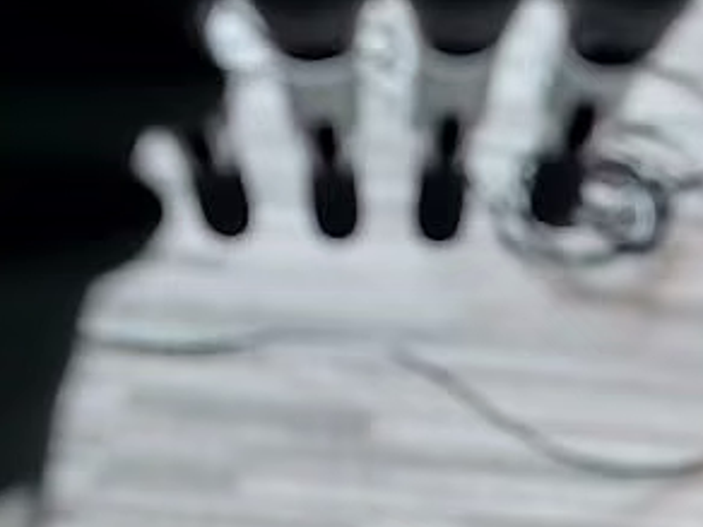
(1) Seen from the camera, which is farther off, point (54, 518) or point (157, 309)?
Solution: point (157, 309)
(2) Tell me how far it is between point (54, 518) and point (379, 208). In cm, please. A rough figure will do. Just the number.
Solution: 34
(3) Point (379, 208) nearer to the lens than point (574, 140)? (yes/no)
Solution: No
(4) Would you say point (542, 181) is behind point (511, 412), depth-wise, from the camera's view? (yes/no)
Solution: No
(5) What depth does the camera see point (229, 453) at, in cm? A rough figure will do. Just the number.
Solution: 46
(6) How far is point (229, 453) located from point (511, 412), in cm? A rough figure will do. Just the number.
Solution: 18
